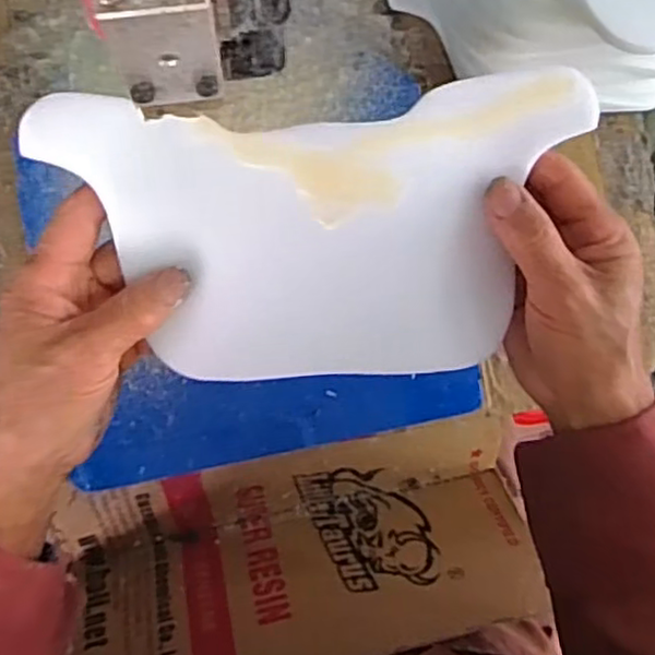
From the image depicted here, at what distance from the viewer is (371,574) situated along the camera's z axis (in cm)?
53.9

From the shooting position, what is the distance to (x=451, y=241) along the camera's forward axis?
351mm

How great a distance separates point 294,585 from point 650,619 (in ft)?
0.857

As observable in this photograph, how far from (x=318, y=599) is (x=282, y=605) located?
2.6cm

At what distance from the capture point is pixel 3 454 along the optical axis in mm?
328

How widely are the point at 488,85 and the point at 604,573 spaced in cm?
24.9

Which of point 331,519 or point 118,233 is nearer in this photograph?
point 118,233

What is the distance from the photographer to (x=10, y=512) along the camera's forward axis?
0.337 m

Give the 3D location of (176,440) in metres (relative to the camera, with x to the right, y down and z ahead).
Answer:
(-0.107, 0.080, 0.517)

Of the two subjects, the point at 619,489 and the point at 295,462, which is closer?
the point at 619,489

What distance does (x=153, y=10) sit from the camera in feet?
0.734

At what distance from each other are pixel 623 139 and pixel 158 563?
1.638 ft

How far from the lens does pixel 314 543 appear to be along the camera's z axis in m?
0.565

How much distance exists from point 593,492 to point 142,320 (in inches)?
9.33

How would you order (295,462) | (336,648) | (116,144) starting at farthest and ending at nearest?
(295,462) > (336,648) > (116,144)

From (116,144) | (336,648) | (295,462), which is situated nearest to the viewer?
(116,144)

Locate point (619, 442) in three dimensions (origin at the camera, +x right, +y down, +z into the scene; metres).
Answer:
(0.141, 0.056, 0.353)

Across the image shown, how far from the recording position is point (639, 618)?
36.1 centimetres

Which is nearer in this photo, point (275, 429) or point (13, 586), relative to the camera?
point (13, 586)

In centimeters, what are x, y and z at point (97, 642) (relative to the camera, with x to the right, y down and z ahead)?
(-15.9, 21.9, 50.4)

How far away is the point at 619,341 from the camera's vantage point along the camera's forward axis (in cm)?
33.9

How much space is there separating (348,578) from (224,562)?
0.316 ft

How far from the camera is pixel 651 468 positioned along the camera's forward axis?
34.6 cm
